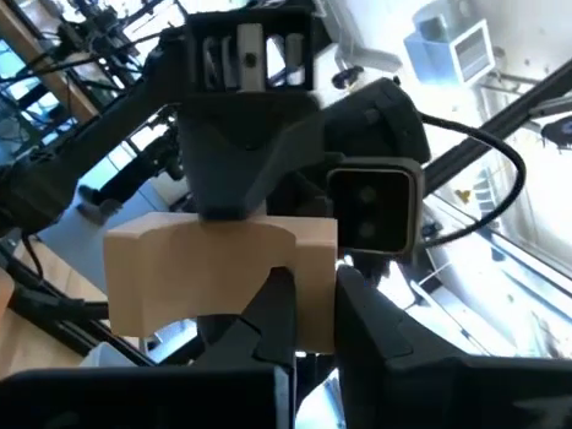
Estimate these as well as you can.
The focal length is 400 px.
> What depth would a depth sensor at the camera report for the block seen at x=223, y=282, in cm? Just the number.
12
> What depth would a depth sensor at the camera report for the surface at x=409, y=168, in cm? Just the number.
21
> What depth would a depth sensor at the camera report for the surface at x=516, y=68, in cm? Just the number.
318
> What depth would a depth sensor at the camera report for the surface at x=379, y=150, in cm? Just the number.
26
